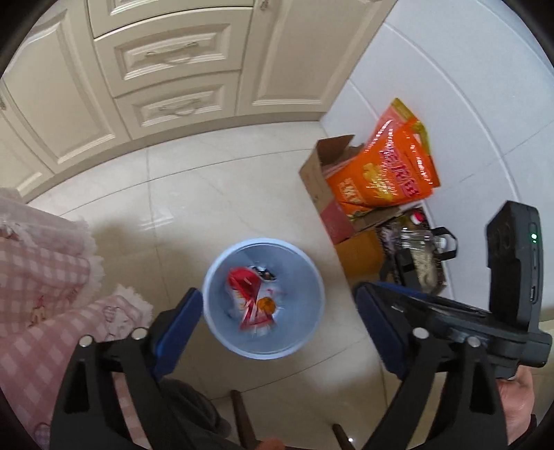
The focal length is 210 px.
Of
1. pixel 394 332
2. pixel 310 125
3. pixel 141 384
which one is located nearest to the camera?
pixel 141 384

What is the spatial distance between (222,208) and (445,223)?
0.715 m

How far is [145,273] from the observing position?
578 millimetres

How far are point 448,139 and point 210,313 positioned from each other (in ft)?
2.315

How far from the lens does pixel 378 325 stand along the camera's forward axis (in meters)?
0.081

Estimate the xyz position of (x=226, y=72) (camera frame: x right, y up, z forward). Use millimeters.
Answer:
(-157, 481, 496)

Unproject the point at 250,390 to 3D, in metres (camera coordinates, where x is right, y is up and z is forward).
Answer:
(-0.093, -0.524, 0.553)

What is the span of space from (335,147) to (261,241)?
0.492 meters

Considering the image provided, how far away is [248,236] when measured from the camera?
2.285ft

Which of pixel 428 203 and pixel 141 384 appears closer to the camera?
pixel 141 384

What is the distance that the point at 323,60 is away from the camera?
0.534 m

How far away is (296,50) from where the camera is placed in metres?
0.476

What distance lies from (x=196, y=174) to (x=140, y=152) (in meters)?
0.282

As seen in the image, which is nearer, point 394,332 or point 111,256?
point 394,332

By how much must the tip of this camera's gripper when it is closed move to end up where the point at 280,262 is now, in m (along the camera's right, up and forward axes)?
(0.005, -0.043, 0.405)

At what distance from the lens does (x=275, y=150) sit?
0.815 m

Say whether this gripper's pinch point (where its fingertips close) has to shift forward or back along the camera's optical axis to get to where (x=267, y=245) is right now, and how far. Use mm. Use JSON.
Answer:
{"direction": "forward", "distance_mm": 315}

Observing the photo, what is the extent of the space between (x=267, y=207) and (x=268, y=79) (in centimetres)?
45.5

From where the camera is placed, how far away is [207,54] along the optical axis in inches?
16.06

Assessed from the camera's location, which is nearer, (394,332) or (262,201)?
(394,332)

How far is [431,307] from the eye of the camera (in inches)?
3.80

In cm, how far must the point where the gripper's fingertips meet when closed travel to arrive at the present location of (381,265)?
48.1

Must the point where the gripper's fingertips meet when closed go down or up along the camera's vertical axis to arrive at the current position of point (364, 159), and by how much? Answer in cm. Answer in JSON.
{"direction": "up", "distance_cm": 25.1}

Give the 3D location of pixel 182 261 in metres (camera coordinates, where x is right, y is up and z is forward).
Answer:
(-0.304, -0.094, 0.621)

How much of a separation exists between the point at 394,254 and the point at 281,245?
0.304 meters

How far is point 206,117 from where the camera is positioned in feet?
2.175

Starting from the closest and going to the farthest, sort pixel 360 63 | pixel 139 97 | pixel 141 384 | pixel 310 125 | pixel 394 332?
pixel 141 384
pixel 394 332
pixel 139 97
pixel 360 63
pixel 310 125
